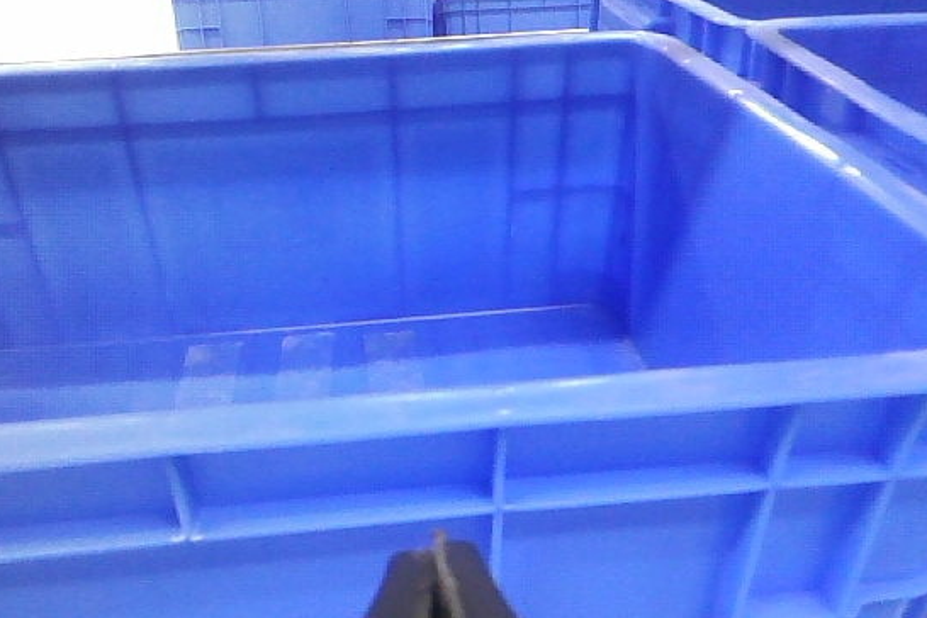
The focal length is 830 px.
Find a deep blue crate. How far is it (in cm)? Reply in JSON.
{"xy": [241, 26], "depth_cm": 140.8}
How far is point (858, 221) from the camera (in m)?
0.267
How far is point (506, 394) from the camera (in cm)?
17.6
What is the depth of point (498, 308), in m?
0.517
